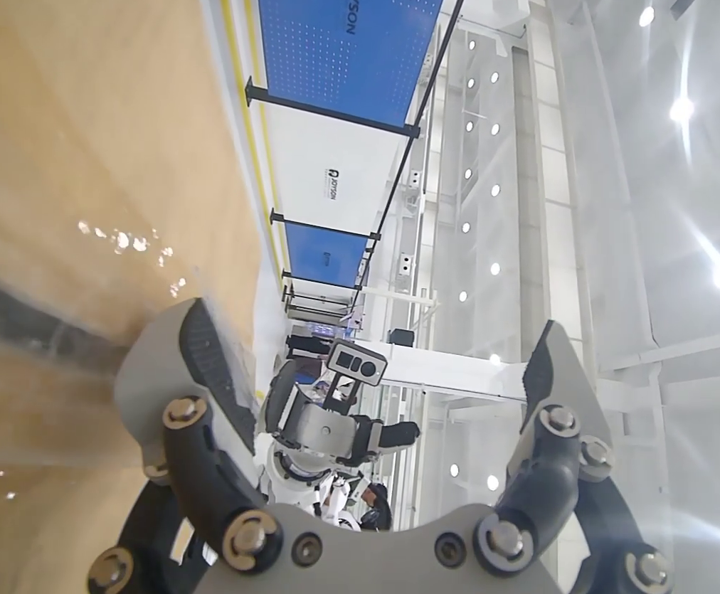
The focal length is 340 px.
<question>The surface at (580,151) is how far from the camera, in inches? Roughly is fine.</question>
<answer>224 inches</answer>
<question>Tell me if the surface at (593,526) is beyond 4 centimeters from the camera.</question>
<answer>yes</answer>
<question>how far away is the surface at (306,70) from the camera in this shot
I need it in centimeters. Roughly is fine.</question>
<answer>202 centimeters</answer>
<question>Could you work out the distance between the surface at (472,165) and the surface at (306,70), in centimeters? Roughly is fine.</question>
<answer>598 centimeters</answer>
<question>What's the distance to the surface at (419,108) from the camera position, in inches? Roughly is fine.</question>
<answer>84 inches</answer>
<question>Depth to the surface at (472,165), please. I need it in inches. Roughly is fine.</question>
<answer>282 inches</answer>
